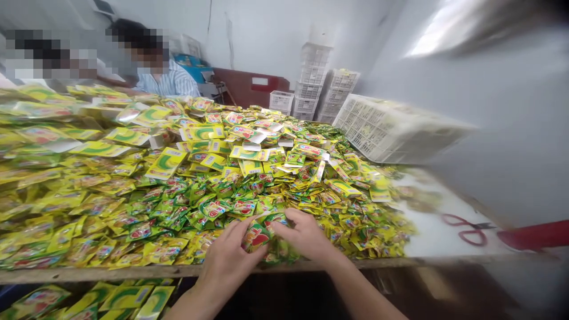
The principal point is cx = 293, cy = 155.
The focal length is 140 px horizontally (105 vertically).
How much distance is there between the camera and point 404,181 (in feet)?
2.28

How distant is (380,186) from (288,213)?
1.288 feet

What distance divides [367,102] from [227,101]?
3.46 m

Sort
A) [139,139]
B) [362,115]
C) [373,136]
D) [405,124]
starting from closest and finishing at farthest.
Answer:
[139,139]
[405,124]
[373,136]
[362,115]

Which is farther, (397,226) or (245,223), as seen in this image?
(397,226)

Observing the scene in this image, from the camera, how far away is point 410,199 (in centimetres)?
56.4

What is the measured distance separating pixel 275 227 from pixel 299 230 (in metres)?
0.05

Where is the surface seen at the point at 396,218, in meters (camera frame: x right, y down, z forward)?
(0.346, 0.281, 0.475)

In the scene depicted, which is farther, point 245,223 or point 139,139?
point 139,139

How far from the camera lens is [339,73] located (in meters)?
2.21

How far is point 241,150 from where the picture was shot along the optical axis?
0.47m

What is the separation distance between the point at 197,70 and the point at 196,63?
0.443 ft

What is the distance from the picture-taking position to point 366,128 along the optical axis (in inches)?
31.11

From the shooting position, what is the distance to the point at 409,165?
83.3 cm

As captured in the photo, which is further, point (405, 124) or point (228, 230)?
point (405, 124)

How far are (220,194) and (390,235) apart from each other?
0.51 m

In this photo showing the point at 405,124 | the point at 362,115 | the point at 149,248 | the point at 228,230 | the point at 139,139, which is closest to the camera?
the point at 228,230

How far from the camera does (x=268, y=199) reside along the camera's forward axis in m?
0.40

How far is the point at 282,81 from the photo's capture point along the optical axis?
10.058 feet

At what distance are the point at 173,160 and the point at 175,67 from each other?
1.11m

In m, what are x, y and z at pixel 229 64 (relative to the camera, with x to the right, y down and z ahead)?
(-1.255, -2.396, 2.733)

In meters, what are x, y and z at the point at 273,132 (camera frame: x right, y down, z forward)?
(-0.075, -0.117, 0.516)

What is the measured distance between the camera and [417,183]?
0.69m
